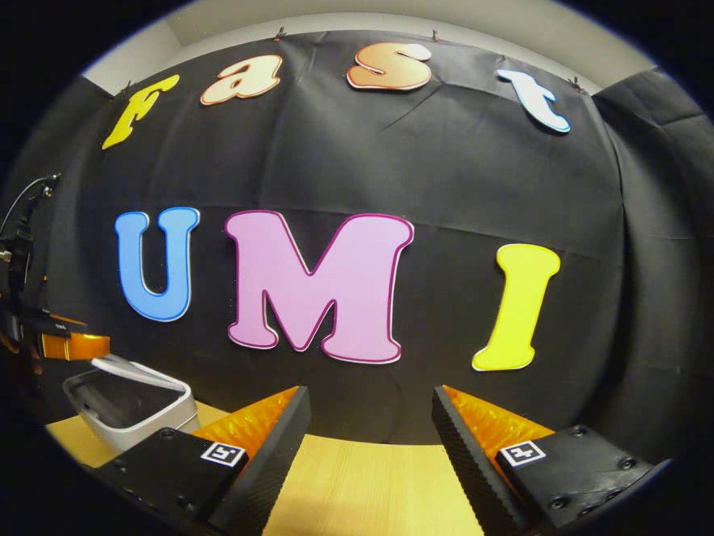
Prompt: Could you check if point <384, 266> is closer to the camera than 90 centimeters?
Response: yes

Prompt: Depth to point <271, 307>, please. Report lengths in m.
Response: approximately 0.467 meters

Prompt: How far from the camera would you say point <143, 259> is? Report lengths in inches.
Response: approximately 19.0 inches

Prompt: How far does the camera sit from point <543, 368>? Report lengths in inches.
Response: approximately 17.7 inches

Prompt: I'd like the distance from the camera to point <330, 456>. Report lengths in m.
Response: approximately 0.460 meters

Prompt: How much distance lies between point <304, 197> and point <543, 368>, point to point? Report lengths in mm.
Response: approximately 670 millimeters

